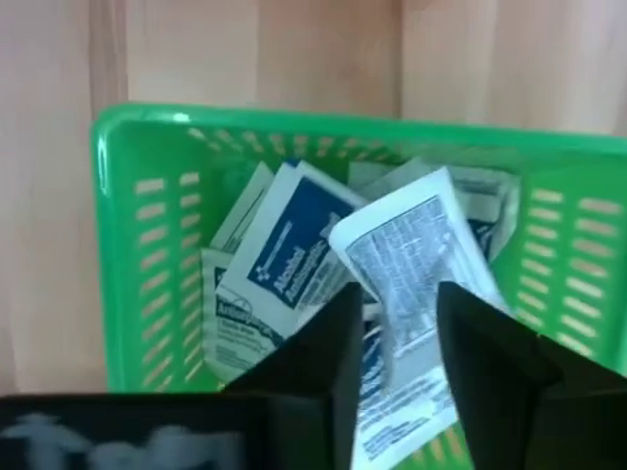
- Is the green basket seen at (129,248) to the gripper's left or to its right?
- My answer: left.
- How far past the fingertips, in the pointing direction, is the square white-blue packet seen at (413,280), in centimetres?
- Roughly 1.2 cm.
